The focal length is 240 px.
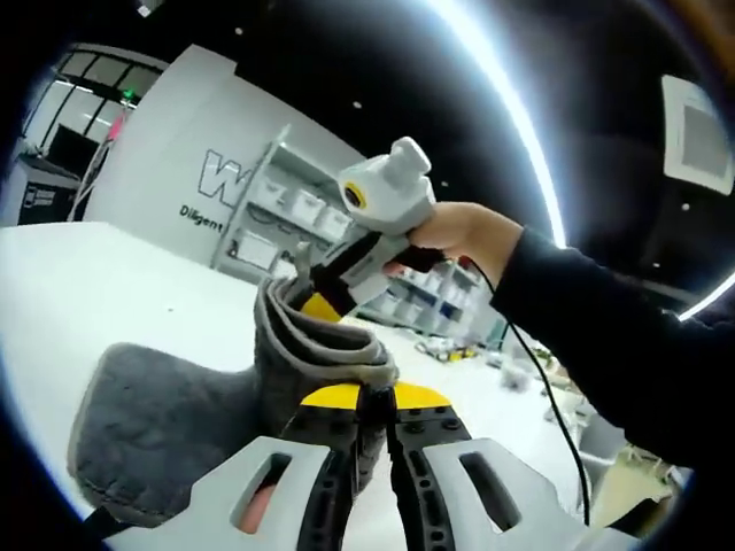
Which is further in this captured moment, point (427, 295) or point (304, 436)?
point (427, 295)

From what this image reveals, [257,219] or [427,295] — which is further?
[427,295]

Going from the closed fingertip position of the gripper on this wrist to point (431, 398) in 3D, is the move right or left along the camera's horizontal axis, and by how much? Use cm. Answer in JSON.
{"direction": "right", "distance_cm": 2.9}

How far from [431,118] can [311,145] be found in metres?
1.424

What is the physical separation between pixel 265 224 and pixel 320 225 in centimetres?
72.2

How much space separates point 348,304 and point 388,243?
0.067 metres

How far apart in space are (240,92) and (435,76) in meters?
2.058

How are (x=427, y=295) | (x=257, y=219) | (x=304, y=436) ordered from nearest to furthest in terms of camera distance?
(x=304, y=436) → (x=257, y=219) → (x=427, y=295)

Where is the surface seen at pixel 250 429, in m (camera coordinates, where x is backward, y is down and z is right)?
(-0.154, 0.130, -0.101)

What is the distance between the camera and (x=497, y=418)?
44.6 centimetres

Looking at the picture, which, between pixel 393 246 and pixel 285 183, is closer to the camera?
pixel 393 246

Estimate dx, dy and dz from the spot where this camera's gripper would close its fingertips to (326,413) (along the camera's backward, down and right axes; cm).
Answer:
(4.2, 0.4, -1.5)

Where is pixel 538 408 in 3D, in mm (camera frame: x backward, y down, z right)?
(-598, 463, 574)

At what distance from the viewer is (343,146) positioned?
9.400 feet

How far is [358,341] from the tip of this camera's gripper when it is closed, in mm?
21

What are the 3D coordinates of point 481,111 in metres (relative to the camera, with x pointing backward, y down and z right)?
(-1.799, -1.571, 1.068)

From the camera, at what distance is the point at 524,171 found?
233.3 cm

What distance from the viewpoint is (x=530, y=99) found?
138.4cm

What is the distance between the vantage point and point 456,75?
4.904ft

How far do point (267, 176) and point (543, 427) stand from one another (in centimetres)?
282.8

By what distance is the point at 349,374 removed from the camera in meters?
0.120

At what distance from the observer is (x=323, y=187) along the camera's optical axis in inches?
101.31

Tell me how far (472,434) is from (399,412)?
38.1 centimetres

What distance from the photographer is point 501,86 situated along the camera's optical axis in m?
1.157

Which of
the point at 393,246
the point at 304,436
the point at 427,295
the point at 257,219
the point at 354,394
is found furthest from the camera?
the point at 427,295

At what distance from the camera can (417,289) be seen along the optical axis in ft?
12.402

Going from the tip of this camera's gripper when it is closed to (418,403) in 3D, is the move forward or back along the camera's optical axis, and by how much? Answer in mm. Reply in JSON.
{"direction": "back", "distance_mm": 33}
